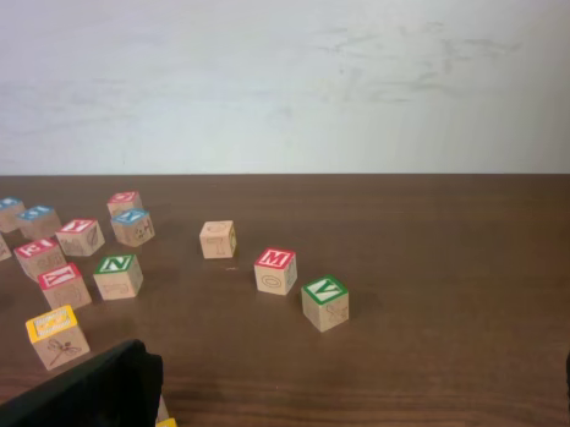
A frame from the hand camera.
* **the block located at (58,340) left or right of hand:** Left
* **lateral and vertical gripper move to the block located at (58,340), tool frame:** Left: 220 millimetres, down: 139 millimetres
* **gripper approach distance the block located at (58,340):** 162 millimetres
